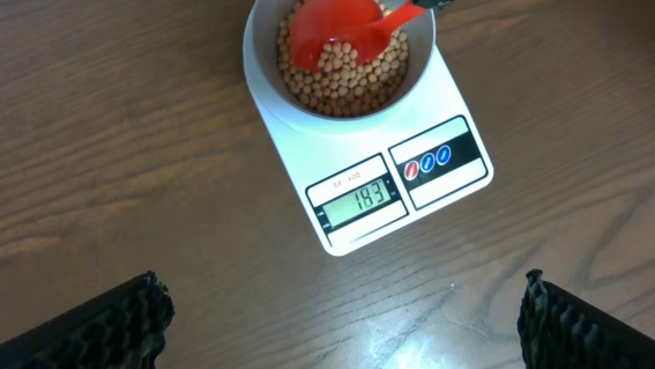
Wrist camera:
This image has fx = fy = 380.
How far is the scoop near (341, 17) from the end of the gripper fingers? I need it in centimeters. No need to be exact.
18 cm
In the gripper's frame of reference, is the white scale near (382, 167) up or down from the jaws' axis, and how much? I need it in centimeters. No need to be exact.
6 cm down
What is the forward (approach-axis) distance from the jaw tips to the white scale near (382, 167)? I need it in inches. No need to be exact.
8 in
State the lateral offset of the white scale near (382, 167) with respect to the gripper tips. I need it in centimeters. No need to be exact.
3 cm to the right
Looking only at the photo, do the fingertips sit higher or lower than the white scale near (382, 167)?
lower
